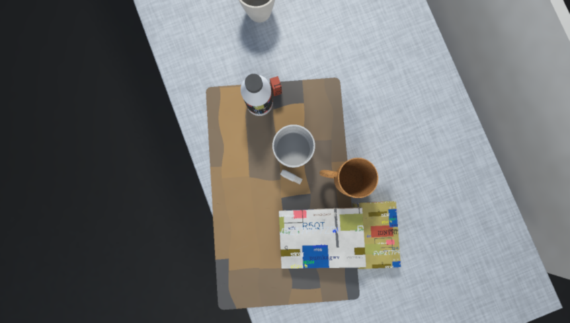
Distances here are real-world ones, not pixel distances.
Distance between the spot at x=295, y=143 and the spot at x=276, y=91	11.1 centimeters
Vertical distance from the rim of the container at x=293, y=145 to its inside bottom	5.7 centimeters
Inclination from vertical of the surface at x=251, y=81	90 deg
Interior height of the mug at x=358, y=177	9.2 centimeters
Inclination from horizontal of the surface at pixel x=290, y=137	1 deg
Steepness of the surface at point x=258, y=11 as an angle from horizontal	83 deg
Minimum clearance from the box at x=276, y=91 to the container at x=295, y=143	7.9 centimeters
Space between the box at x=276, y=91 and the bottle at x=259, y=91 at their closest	0.6 centimeters
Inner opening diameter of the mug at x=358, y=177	6.8 centimeters
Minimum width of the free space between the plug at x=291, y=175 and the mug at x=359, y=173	4.2 centimeters
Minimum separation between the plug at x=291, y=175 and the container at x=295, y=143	0.9 centimeters
